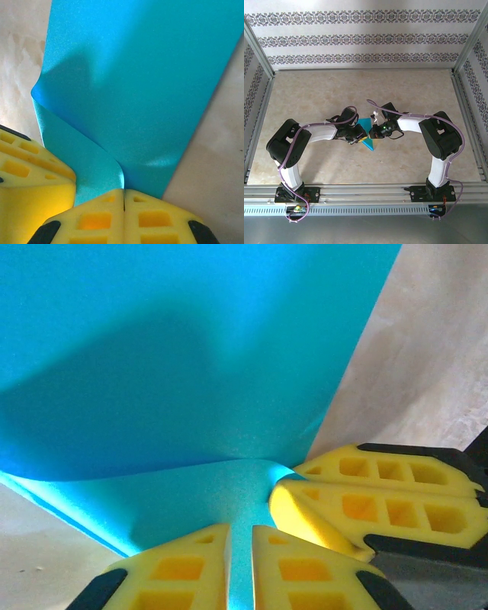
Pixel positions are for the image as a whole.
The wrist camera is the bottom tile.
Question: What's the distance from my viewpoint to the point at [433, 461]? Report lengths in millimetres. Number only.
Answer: 107

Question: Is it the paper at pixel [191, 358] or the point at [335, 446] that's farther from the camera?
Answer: point at [335, 446]

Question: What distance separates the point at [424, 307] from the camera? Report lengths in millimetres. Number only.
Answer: 126

